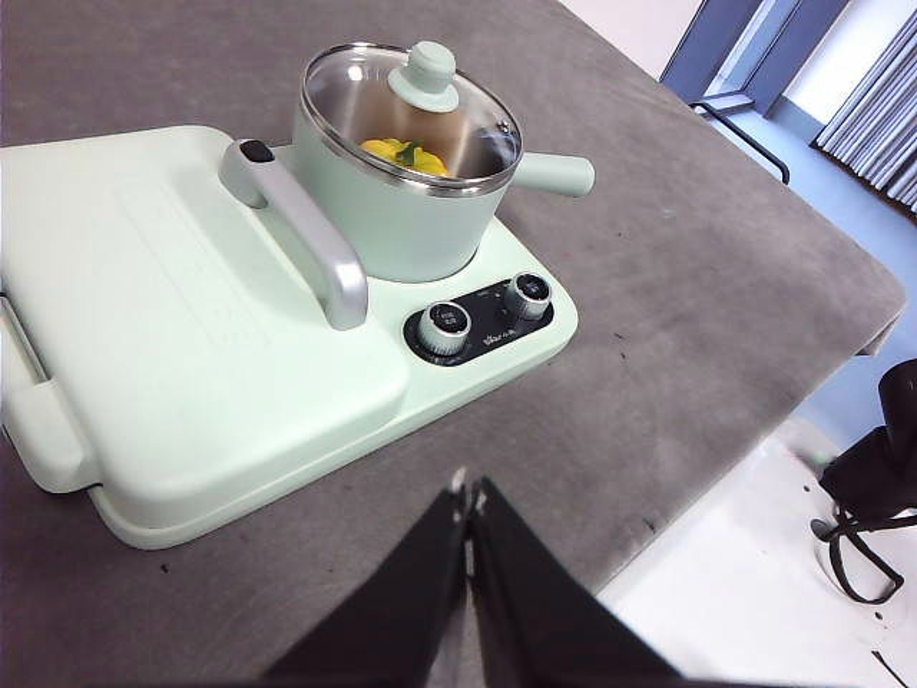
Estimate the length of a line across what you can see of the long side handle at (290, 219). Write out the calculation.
Physical span ≈ 13.5 cm
Edge pixels: (233, 143), (365, 317)
Span in the image = √((365 − 233)² + (317 − 143)²) = 218 px
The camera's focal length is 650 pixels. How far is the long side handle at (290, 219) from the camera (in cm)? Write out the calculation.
Distance = focal length × physical span ÷ span in the image = 650 × 13.5 ÷ 218 = 40.3 cm
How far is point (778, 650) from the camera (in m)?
0.437
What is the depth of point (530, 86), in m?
0.859
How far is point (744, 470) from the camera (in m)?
0.537
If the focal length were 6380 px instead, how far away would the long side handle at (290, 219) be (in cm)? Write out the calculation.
Distance = focal length × physical span ÷ span in the image = 6380 × 13.5 ÷ 218 = 395.1 cm
